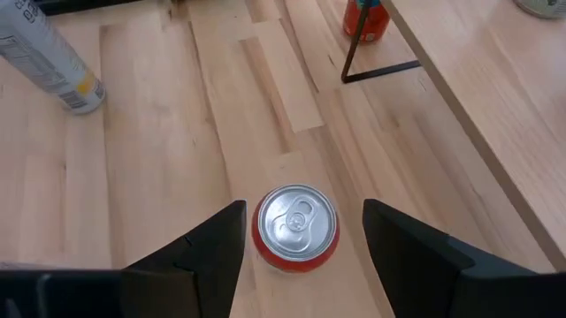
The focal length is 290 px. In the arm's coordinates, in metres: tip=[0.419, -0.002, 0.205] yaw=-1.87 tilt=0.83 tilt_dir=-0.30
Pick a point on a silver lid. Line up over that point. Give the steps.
Silver lid: pixel (297, 213)
Where the gripper would land: (296, 251)
Gap right in the picture: about 0.001 m
Gap up in the picture: about 0.027 m
Picture right, in the arm's axes = (cos(yaw), sin(yaw)) = (cos(-1.87), sin(-1.87)) = (-0.295, -0.956)
Picture up, in the arm's axes = (-sin(yaw), cos(yaw)) = (0.956, -0.295)
Move = gap right * picture right + gap up * picture up = 0.001 * (-0.295, -0.956) + 0.027 * (0.956, -0.295) = (0.026, -0.009) m
Goal = tip + move = (0.419, -0.002) + (0.026, -0.009) = (0.445, -0.011) m
Length of the move = sqrt(0.026^2 + (-0.009)^2) = 0.028 m
Lined up to begin with (within 0.02 m)? 0.028 >= 0.02, so no
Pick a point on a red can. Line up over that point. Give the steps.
Red can: pixel (376, 23)
Where the gripper would land: (296, 251)
Gap right in the picture: about 0.123 m
Gap up in the picture: about 0.325 m
Picture right, in the arm's axes = (cos(yaw), sin(yaw)) = (cos(-1.87), sin(-1.87)) = (-0.295, -0.956)
Picture up, in the arm's axes = (-sin(yaw), cos(yaw)) = (0.956, -0.295)
Move = gap right * picture right + gap up * picture up = 0.123 * (-0.295, -0.956) + 0.325 * (0.956, -0.295) = (0.274, -0.213) m
Goal = tip + move = (0.419, -0.002) + (0.274, -0.213) = (0.693, -0.215) m
Length of the move = sqrt(0.274^2 + (-0.213)^2) = 0.347 m
Lined up to begin with (within 0.02 m)? 0.347 >= 0.02, so no
